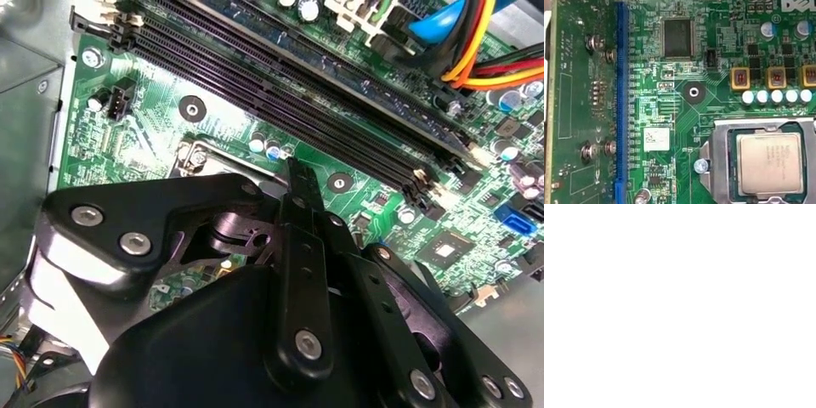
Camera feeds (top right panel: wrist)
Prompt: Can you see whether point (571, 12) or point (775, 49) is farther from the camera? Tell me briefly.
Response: Point (775, 49) is further.

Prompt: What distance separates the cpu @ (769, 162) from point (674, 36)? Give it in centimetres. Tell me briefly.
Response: Roughly 8.2cm.

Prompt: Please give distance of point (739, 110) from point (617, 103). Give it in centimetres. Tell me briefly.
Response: Around 6.1cm, point to point.

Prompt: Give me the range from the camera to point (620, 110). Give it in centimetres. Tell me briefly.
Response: It's about 16.4cm away.

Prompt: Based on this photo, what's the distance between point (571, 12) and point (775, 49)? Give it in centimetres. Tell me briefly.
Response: Roughly 10.2cm in a straight line.

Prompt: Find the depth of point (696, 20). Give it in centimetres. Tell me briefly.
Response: About 17.3cm from the camera.

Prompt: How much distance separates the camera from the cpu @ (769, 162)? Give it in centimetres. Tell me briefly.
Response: 15.8cm from the camera.

